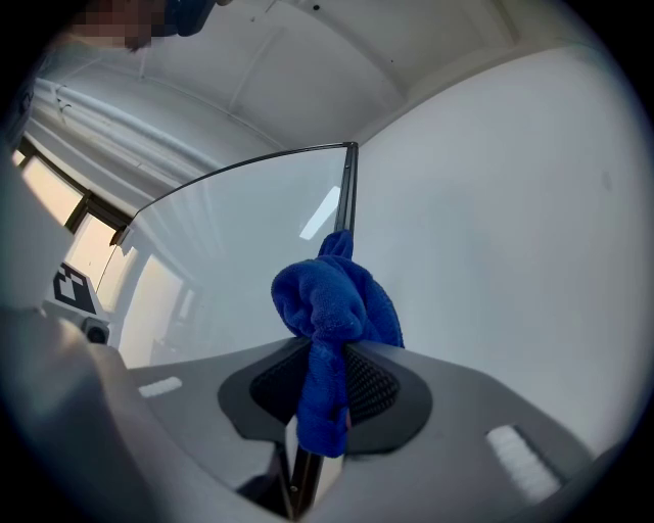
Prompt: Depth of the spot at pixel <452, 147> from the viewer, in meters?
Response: 0.372

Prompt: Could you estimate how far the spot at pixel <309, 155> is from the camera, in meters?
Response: 0.273

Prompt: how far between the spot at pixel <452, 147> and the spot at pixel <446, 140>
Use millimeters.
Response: 64

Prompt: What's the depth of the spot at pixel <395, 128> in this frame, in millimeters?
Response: 678

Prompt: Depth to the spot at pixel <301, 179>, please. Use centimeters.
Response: 23.3

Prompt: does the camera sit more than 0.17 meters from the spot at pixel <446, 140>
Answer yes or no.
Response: yes

